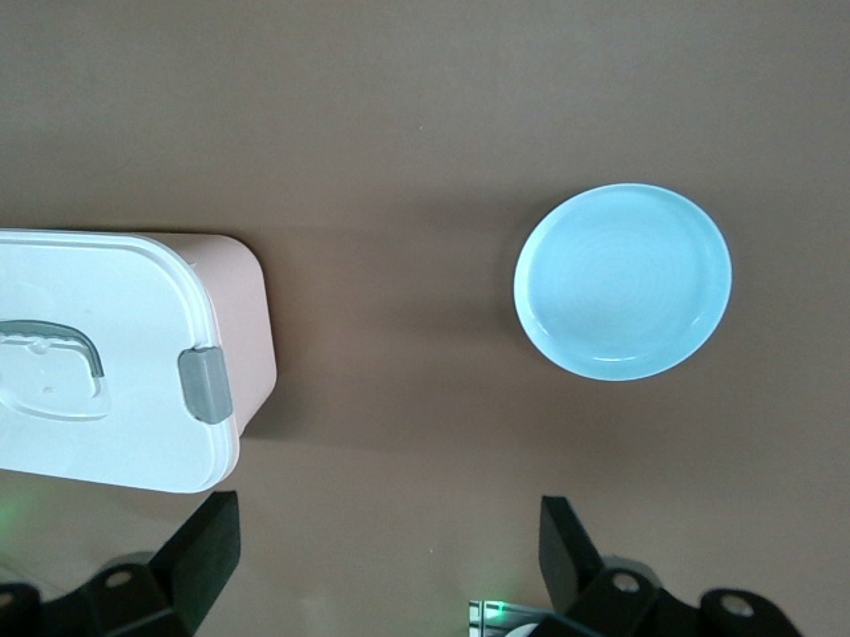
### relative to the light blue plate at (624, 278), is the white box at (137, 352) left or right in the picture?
left

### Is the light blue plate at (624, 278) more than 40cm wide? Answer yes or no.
no

